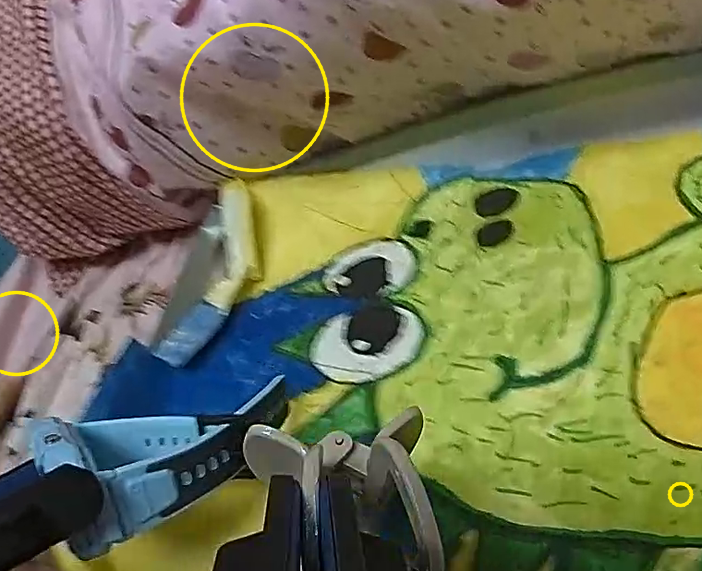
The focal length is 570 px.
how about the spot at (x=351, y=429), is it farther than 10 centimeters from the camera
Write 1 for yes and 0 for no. 1
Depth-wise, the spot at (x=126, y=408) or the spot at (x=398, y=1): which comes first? spot at (x=398, y=1)
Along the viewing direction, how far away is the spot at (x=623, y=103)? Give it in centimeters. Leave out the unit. 25.0
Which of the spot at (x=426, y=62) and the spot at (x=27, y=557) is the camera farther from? spot at (x=426, y=62)
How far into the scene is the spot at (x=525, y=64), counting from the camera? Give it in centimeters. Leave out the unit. 22.9
